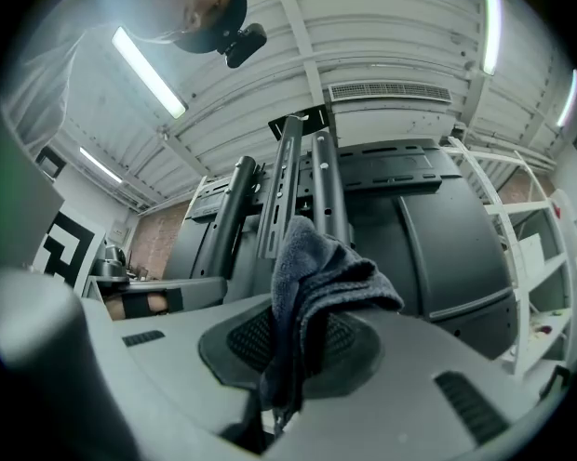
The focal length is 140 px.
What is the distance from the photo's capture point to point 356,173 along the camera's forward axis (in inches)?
9.76

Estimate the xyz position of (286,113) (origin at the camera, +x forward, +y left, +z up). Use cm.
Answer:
(133.6, 3.5, 134.1)

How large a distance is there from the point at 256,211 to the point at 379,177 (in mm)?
270

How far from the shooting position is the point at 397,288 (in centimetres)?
20.3

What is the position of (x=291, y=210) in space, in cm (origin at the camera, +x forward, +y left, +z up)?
(26.7, -0.6, 3.8)

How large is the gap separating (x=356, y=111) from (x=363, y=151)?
1.233 metres

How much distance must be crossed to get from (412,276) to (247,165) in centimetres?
44.4

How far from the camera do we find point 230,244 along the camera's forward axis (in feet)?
0.855

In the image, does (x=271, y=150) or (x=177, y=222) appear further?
(x=177, y=222)

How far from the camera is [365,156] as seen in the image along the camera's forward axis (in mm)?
258

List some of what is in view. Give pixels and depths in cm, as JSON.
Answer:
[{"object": "posts", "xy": [326, 182], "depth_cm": 20.8}]

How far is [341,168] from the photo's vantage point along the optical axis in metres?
0.266

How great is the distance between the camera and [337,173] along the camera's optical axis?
214mm

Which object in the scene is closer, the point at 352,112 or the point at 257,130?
the point at 352,112

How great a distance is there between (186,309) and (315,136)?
0.359 metres

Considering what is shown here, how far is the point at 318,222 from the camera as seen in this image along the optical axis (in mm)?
186

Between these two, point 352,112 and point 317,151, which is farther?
point 352,112

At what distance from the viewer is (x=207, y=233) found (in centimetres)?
48.2
